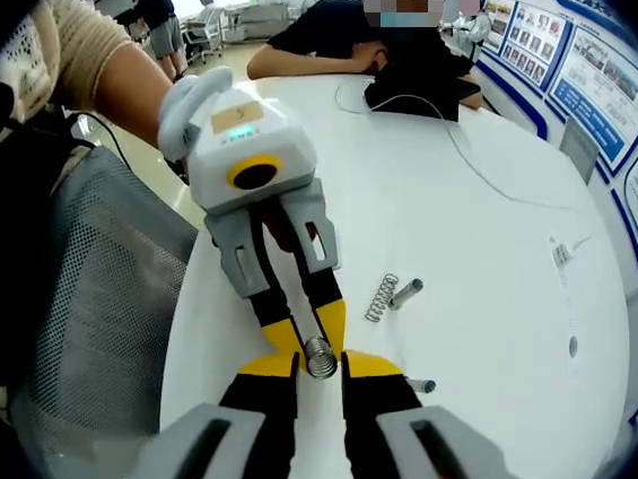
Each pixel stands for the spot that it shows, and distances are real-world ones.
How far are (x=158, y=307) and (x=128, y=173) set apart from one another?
156 mm

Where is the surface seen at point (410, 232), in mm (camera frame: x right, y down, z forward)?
(112, -9, 279)

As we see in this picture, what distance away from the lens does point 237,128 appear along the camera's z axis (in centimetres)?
9.4

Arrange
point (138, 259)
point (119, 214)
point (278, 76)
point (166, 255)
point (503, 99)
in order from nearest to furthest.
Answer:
point (119, 214) < point (138, 259) < point (166, 255) < point (278, 76) < point (503, 99)

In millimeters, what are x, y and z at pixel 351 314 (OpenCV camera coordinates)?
(32, 74, 226)

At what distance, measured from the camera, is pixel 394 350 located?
0.683 feet

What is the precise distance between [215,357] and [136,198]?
0.587 ft

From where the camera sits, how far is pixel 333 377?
19.3 cm

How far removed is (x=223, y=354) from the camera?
197 millimetres

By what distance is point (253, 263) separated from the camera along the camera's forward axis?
150 millimetres

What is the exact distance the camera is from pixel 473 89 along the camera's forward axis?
1.134 feet

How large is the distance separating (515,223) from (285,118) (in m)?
0.403

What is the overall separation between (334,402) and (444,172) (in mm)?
360

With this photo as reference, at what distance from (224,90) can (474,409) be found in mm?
355

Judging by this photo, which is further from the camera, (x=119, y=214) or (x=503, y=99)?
(x=503, y=99)

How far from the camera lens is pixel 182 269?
0.866ft

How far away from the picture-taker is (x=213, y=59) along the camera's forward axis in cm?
262.2

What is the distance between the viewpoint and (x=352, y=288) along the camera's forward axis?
0.786 ft

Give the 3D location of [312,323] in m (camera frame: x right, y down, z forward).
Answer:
(-0.007, 0.081, 0.219)

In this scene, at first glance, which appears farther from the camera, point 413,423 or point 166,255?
point 166,255

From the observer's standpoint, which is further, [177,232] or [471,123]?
[471,123]

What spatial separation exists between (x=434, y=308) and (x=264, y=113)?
24.1 centimetres

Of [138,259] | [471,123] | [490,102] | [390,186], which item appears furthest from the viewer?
[490,102]
